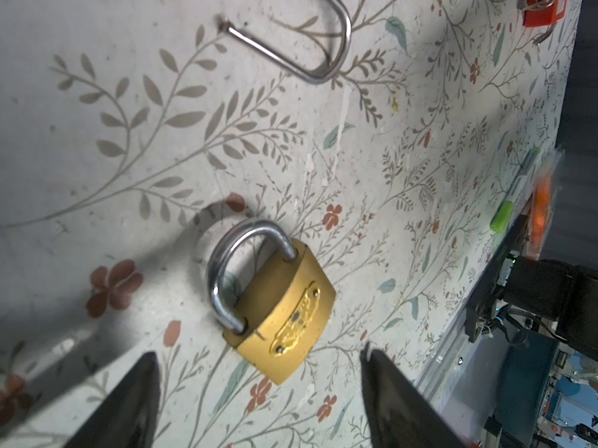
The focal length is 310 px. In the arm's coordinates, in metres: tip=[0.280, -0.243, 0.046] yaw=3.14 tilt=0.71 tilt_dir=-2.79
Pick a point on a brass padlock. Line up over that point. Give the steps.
Brass padlock: pixel (286, 316)
Going straight down, the gripper lands at: (202, 316)
Offset right in the picture ≈ 0.027 m
Offset up in the picture ≈ -0.003 m
Picture right, in the arm's axes = (cos(yaw), sin(yaw)) = (cos(3.14), sin(3.14)) = (-1.000, 0.002)
Picture up, in the arm's axes = (-sin(yaw), cos(yaw)) = (-0.002, -1.000)
Move = offset right · picture right + offset up · picture up = 0.027 · (-1.000, 0.002) + (-0.003) · (-0.002, -1.000) = (-0.027, 0.003) m
Goal = tip + move = (0.280, -0.243) + (-0.027, 0.003) = (0.253, -0.240) m
Distance to move = √((-0.027)² + 0.003²) = 0.027 m
Lined up to begin with (within 0.02 m)? 0.027 ≥ 0.02, so no
